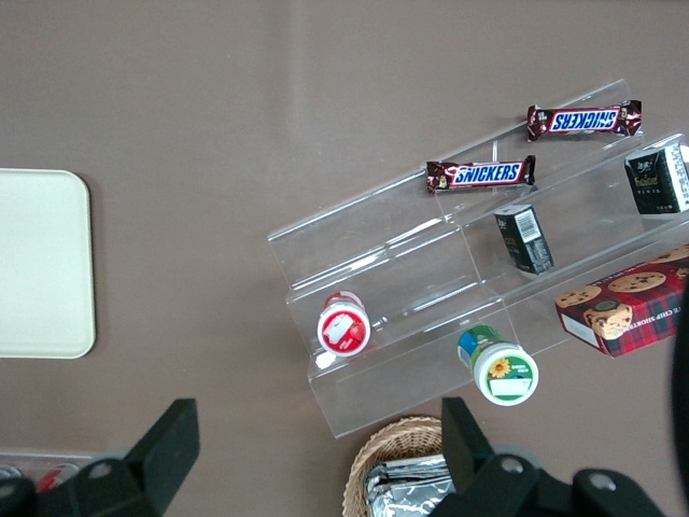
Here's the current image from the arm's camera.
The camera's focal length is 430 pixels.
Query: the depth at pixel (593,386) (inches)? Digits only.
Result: 23.9
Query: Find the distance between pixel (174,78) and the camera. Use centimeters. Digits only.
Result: 55.4
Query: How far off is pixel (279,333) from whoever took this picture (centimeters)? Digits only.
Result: 59.3
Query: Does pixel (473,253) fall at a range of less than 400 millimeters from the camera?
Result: no
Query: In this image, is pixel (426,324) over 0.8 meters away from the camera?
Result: no
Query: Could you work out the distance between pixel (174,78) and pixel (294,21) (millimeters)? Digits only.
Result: 170
